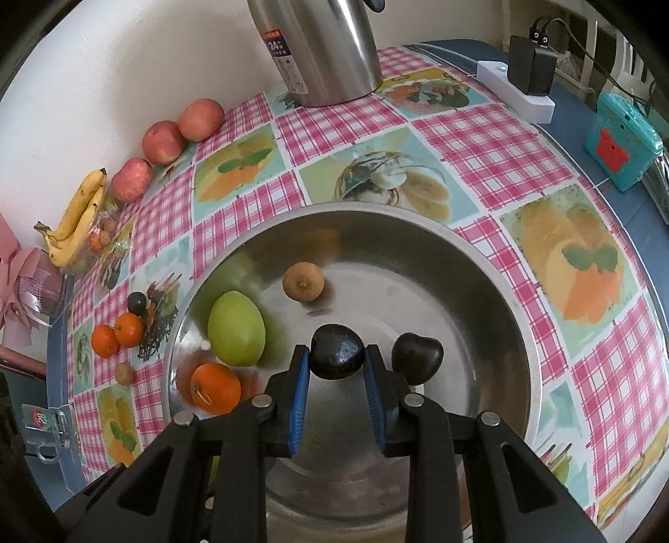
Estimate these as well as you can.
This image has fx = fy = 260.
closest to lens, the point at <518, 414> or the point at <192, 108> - the point at <518, 414>
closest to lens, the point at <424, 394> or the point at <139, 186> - the point at <424, 394>
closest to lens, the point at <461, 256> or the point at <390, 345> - the point at <461, 256>
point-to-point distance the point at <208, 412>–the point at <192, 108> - 39.2 centimeters
